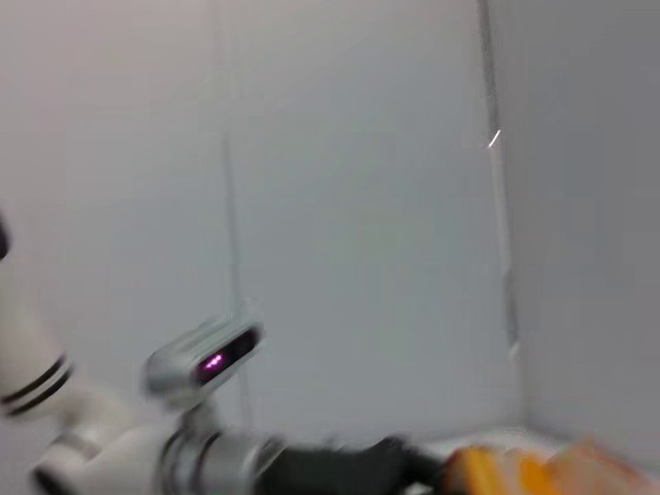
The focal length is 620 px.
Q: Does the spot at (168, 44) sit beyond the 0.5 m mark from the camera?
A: yes
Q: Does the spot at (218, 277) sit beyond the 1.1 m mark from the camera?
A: no
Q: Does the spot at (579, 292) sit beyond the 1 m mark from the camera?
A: no
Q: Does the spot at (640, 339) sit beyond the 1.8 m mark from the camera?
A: no
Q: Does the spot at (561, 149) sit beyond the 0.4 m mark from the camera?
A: yes
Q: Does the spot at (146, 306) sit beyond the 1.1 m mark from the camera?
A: no
